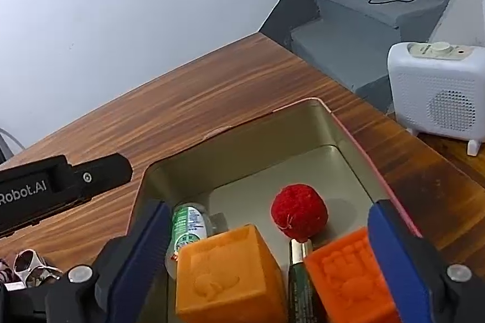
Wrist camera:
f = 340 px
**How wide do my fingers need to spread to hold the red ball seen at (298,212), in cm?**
3.6

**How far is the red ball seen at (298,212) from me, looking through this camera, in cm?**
22.7

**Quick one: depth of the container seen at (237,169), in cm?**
32.8

